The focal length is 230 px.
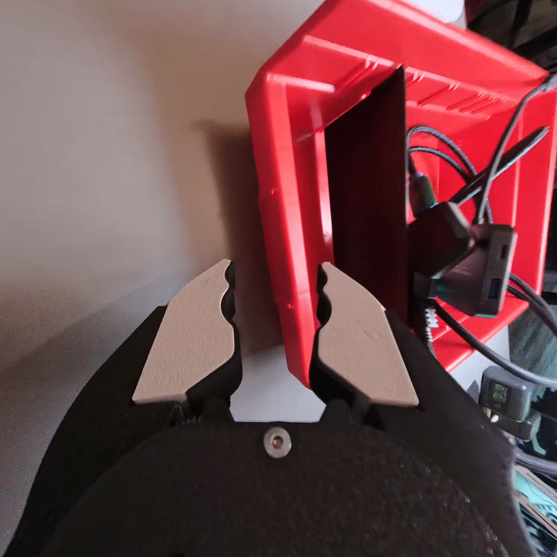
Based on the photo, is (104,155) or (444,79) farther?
(444,79)

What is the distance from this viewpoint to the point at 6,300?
0.125 meters

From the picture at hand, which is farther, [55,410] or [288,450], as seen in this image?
[55,410]

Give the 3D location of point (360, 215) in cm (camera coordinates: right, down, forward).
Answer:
(6.5, -5.0, 18.5)

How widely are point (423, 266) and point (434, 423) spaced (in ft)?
0.443

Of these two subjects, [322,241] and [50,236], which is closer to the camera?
[50,236]

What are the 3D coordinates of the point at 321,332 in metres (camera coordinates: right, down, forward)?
(0.015, 0.019, 0.081)

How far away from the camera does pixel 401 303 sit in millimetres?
169

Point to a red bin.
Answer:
(289, 211)

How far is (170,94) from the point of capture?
15.2 cm

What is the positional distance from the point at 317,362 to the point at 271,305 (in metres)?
0.140

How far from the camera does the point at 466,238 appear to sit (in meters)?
0.145

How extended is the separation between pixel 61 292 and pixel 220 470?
15.0 centimetres

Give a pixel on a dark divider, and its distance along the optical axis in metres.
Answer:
(370,195), 0.173 metres

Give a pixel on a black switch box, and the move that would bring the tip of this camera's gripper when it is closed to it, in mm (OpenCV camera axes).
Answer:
[479, 271], offset (128, 4, 3)

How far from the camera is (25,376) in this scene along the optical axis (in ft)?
0.436

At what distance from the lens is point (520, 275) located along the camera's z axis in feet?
0.880

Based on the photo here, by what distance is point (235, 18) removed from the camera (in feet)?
0.545

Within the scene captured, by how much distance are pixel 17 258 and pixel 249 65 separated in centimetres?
19.7

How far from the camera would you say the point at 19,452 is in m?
0.135
